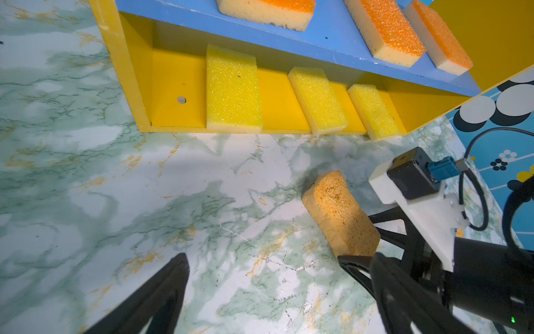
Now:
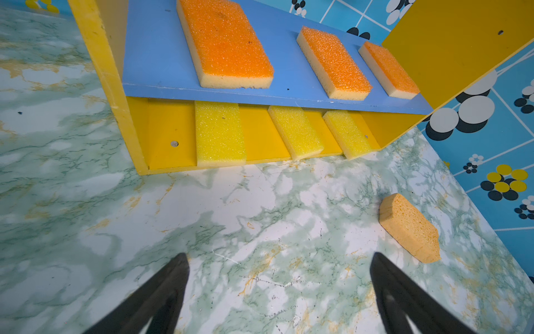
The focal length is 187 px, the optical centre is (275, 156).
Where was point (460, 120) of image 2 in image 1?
[496, 111]
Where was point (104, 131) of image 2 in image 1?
[101, 77]
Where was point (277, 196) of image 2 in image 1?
[293, 172]
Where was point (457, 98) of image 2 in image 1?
[500, 86]
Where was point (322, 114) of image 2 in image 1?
[347, 88]
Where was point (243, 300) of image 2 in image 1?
[251, 281]
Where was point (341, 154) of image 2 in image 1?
[365, 134]
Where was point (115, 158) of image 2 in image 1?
[113, 109]
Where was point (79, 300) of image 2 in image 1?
[68, 264]
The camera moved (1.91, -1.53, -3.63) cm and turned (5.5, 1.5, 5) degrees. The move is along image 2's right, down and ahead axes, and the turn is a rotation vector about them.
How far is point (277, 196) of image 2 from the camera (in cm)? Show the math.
Match in image 1: (293, 172)
Lens distortion: small
With the camera's turn undone = (293, 172) rotated by (-5.5, -1.5, -5) degrees = (290, 189)
Shift in x = 290 - 277 = 13 px
Pixels from centre = 290 - 275 = 15 px
Depth = (focal length · move right - pixels from centre · move ahead) / shift = (187 · 1.91 - 15 · (-3.63)) / 13 = (357.17 - (-54.45)) / 13 = 411.62 / 13 = 31.7 cm
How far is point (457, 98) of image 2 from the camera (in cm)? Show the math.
Match in image 1: (500, 86)
Lens distortion: small
With the camera's turn undone = (500, 86) rotated by (-5.5, -1.5, -5) degrees = (475, 90)
Shift in x = 475 - 457 = 18 px
Pixels from centre = 475 - 275 = 200 px
Depth = (focal length · move right - pixels from centre · move ahead) / shift = (187 · 1.91 - 200 · (-3.63)) / 18 = (357.17 - (-726)) / 18 = 1083.17 / 18 = 60.2 cm
